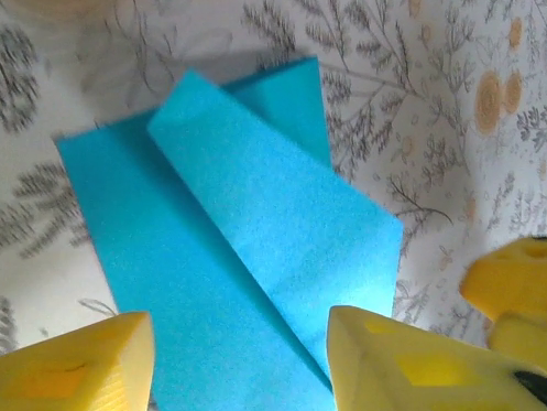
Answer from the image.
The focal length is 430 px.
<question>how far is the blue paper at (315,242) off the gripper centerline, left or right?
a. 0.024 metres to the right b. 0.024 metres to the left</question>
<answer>a</answer>
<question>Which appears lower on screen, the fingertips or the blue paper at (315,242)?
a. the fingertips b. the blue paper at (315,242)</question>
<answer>a</answer>
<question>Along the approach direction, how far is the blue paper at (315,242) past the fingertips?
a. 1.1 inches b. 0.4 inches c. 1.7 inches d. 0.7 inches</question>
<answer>c</answer>
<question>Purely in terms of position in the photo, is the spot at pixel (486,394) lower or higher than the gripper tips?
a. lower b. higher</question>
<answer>a</answer>
